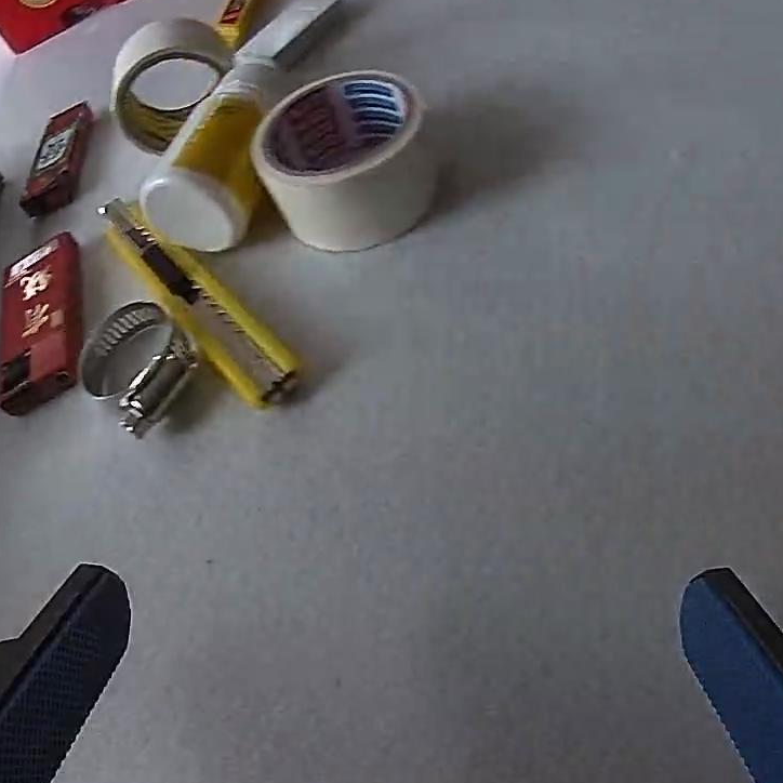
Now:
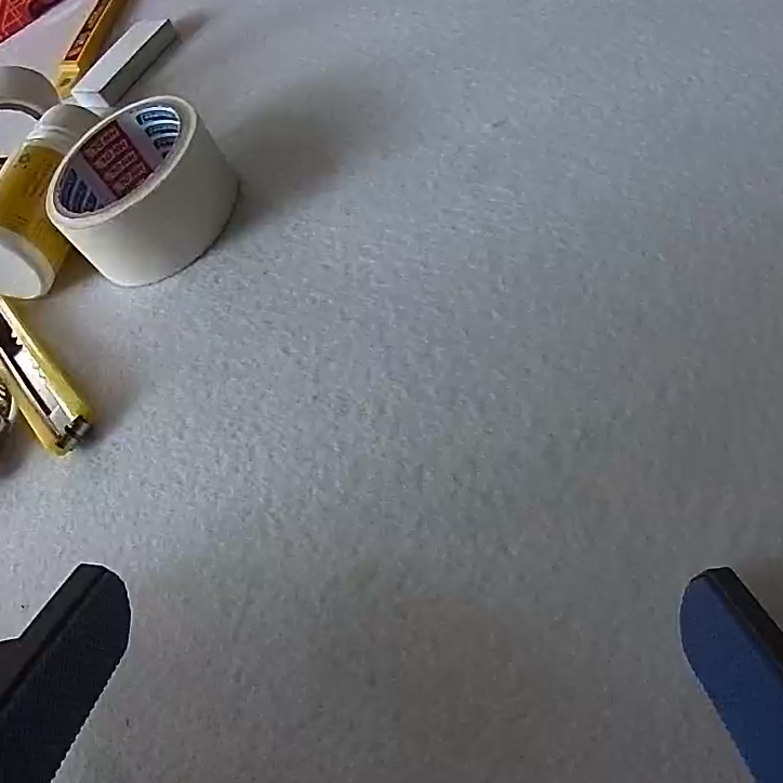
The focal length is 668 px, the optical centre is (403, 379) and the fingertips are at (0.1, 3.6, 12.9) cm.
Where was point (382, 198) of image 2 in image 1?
[592, 199]
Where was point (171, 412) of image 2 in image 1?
[390, 377]
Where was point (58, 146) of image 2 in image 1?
[257, 103]
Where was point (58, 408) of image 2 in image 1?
[266, 360]
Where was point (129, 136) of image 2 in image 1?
[331, 105]
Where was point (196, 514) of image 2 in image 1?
[423, 477]
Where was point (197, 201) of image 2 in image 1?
[413, 177]
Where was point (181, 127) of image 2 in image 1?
[402, 101]
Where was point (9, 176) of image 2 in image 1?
[207, 125]
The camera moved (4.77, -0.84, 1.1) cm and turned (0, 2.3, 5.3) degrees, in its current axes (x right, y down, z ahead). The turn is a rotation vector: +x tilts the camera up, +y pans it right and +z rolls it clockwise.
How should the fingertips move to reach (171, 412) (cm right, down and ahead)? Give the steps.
Match in image 1: (390, 377)
Lens distortion: small
Without the rotation = (390, 377) rotated by (0, -2.3, -5.3) degrees = (363, 379)
Disparity in x = 363 - 171 = 192 px
Pixels from centre = 363 - 403 = -40 px
Depth = (focal length * move right - pixels from centre * move ahead) / disparity = (668 * 4.77 - (-40) * 1.1) / 192 = (3186.36 - (-44)) / 192 = 3230.36 / 192 = 16.8 cm
Right of the camera ≈ -6.1 cm
Down from the camera ≈ 0.9 cm
Offset = (right, down, depth) - fingertips = (-6.1, 0.9, 16.8) - (0.1, 3.6, 12.9) = (-6.2, -2.7, 3.9) cm
Would the fingertips close on that exact spot? no
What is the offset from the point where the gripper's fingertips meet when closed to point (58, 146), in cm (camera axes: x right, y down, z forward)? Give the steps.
Match in image 1: (257, 103)
Lens distortion: too large to triangulate
Estimated depth ≈ 18.4 cm
Right of the camera ≈ -11.0 cm
Down from the camera ≈ -7.5 cm
Offset = (right, down, depth) - fingertips = (-11.0, -7.5, 18.4) - (0.1, 3.6, 12.9) = (-11.1, -11.1, 5.5) cm
Would the fingertips close on that exact spot? no
